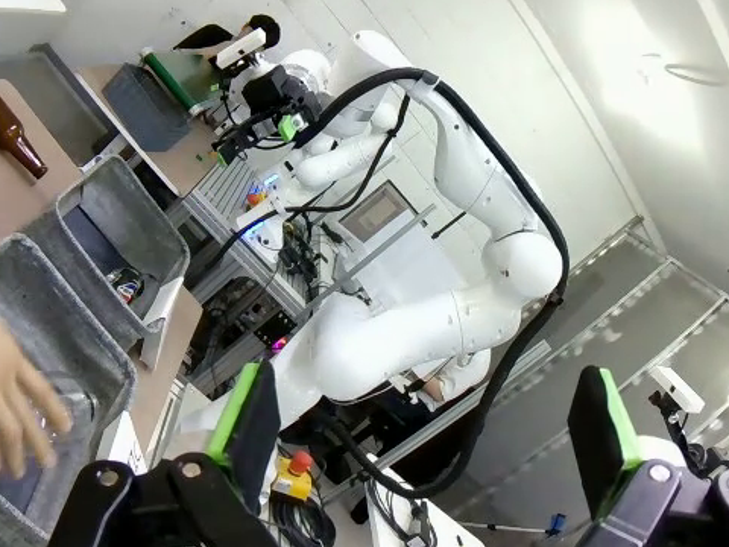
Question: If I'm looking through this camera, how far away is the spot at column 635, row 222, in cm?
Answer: 384.4

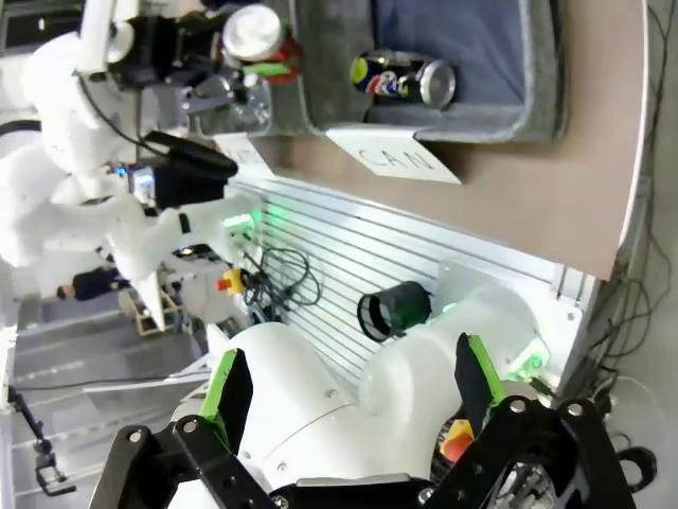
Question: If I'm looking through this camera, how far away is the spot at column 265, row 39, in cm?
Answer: 27.5

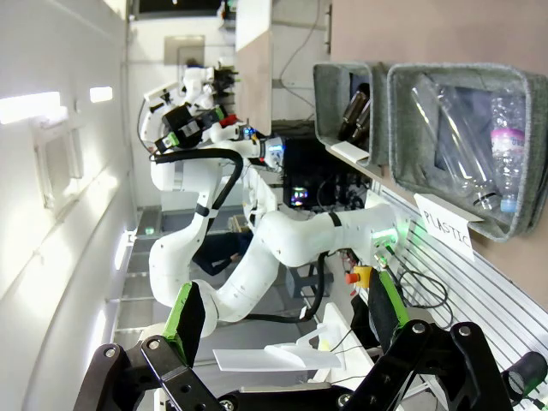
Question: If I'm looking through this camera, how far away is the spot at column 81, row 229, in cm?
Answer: 313.0

